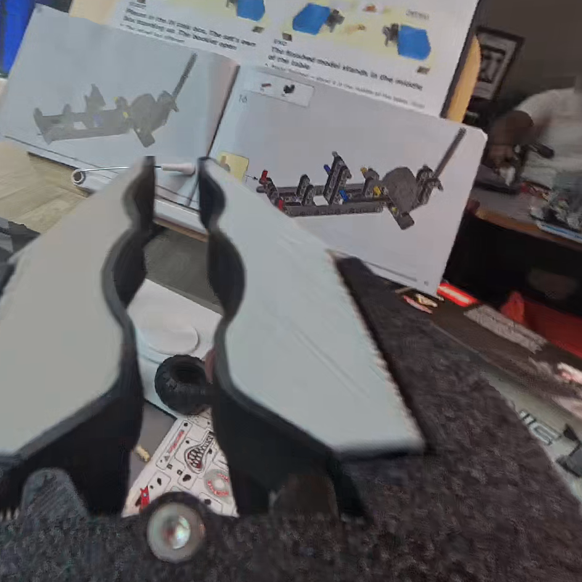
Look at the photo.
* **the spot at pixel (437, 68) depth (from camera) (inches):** 15.3
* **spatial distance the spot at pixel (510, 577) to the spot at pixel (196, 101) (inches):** 15.0
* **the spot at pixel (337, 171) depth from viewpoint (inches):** 15.2
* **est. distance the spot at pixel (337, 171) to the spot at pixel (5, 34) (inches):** 192.1
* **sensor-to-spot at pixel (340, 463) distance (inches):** 2.7
